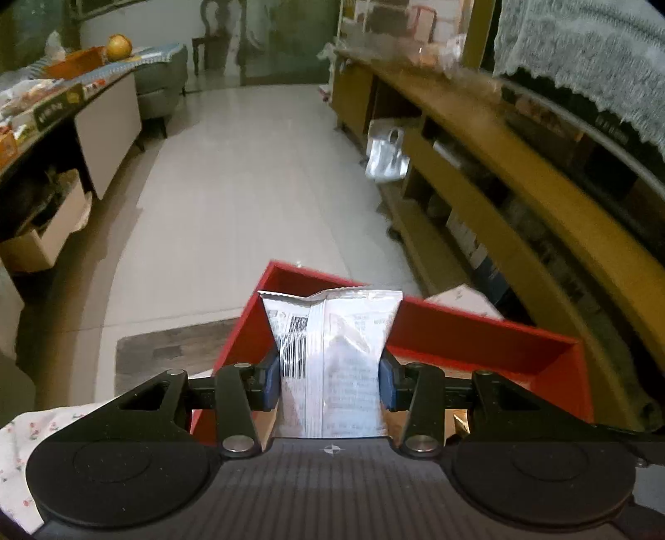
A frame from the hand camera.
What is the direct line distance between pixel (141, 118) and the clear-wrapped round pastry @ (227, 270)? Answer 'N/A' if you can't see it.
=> N/A
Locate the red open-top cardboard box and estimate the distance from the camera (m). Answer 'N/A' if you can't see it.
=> (478, 332), 0.23m
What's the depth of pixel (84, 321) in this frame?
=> 0.54m
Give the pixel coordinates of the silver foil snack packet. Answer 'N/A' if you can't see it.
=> (333, 353)
